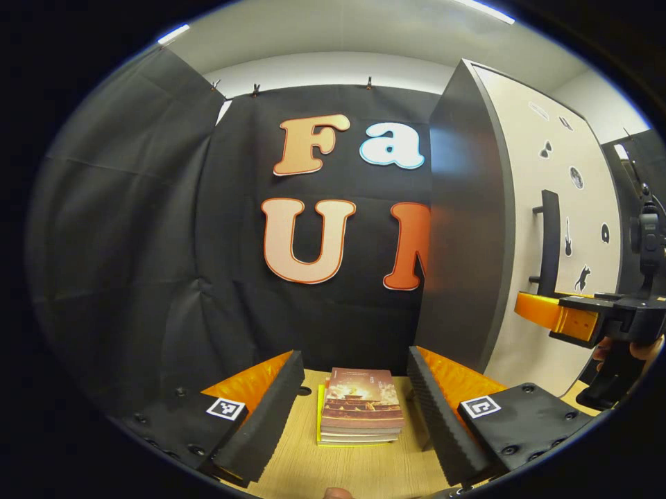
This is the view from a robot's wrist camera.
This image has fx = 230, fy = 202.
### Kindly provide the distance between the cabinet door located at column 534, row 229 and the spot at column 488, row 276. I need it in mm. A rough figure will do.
99 mm

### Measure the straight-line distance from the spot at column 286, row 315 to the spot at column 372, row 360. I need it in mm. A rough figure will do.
352 mm

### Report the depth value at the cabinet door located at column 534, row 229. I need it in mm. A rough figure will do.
196 mm

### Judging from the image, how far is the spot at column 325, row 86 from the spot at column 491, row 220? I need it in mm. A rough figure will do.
946 mm

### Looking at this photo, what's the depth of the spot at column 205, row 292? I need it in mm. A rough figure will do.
732 mm

